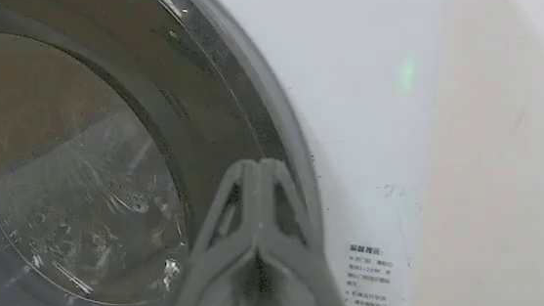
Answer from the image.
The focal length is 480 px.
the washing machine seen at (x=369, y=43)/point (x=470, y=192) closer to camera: the washing machine seen at (x=369, y=43)
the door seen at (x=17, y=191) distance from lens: 44.7 centimetres
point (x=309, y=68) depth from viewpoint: 30.4 centimetres
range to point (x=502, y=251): 81.8 centimetres
